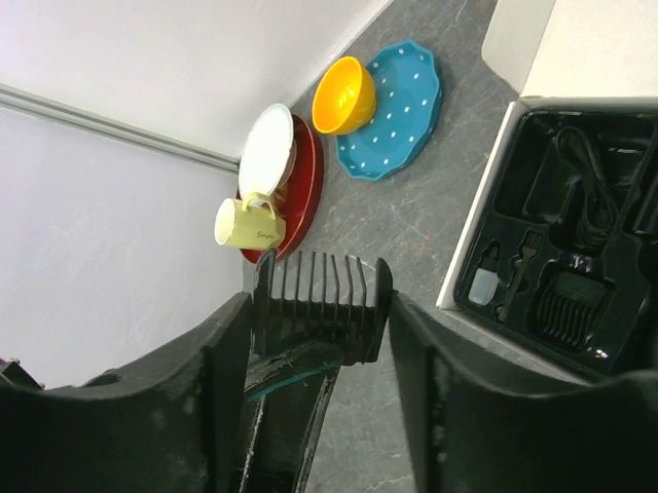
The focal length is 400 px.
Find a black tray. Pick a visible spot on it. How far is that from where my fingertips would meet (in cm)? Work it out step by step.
Where the fingertips would meet: at (322, 303), depth ≈ 14.9 cm
Black tray: at (583, 307), depth ≈ 30.2 cm
Ahead = object depth - fingertip depth = 30.2 - 14.9 = 15.3 cm
Right of the fingertips ≈ 19.6 cm
Down from the fingertips ≈ 2.5 cm
Distance = sqrt(ahead^2 + right^2 + down^2) = sqrt(15.3^2 + 19.6^2 + 2.5^2) = 25.0 cm
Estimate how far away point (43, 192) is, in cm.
75.4
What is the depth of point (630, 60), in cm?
29.1
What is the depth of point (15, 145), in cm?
75.1
